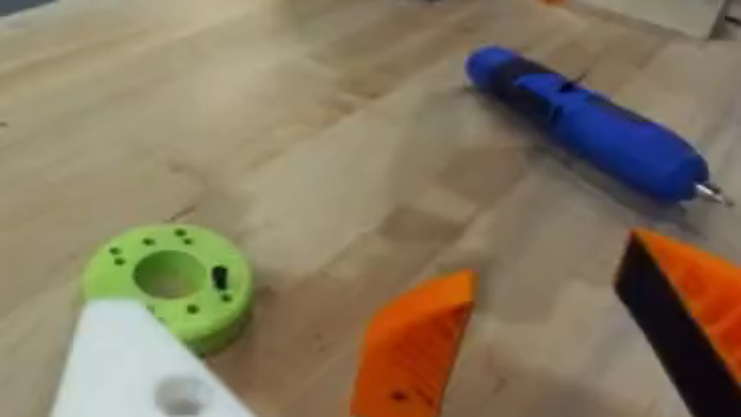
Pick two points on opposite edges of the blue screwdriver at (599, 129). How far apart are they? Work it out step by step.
Actual size: about 4.1 cm
Edge pixels: (585, 157), (613, 105)
Apparent size = sqrt((613 - 585)^2 + (157 - 105)^2) = 59 px
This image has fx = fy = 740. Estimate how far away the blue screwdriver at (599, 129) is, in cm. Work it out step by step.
Distance = focal length * actual size / apparent size = 740 * 4.1 / 59 = 51.4 cm
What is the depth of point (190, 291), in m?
0.404
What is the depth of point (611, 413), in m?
0.366
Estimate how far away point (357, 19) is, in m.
0.731
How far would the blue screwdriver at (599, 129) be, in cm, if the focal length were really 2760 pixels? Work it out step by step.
Distance = focal length * actual size / apparent size = 2760 * 4.1 / 59 = 191.8 cm
